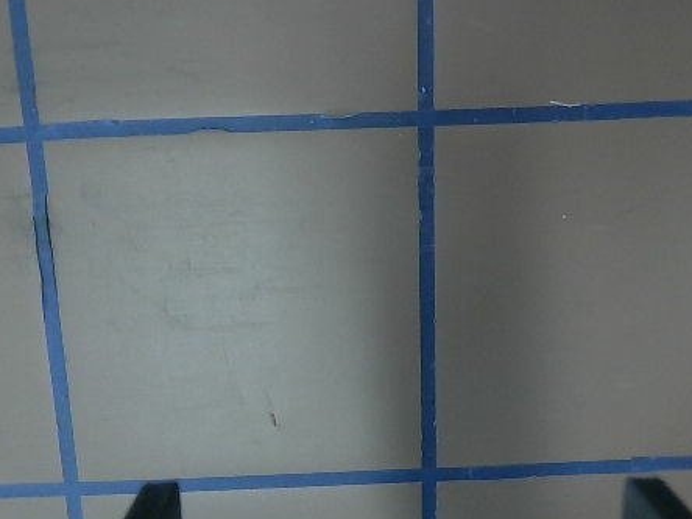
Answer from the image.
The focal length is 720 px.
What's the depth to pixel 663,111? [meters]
Depth: 0.442 meters.

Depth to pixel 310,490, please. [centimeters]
Roughly 49.4 centimeters from the viewpoint.

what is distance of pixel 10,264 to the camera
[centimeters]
Depth: 45.5 centimeters.

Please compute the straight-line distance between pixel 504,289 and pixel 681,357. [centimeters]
It comes to 12.9 centimeters.

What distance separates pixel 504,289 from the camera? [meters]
About 0.465 meters from the camera.

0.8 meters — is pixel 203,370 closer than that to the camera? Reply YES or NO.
YES.

